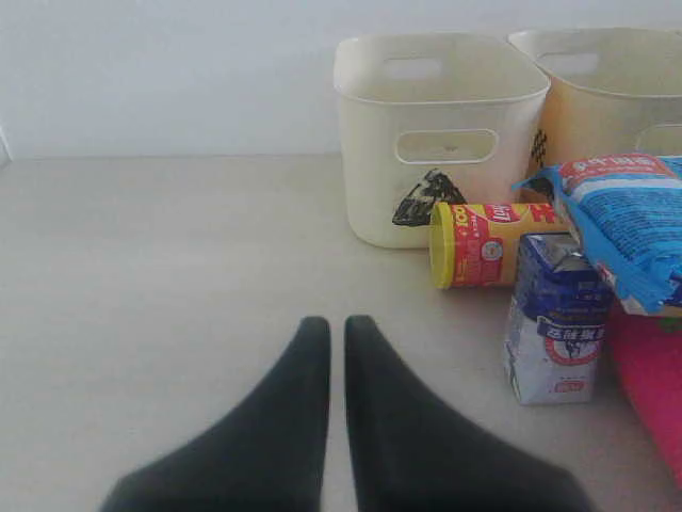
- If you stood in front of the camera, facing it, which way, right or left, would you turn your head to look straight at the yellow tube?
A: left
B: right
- A
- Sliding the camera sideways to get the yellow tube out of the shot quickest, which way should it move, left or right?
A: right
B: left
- B
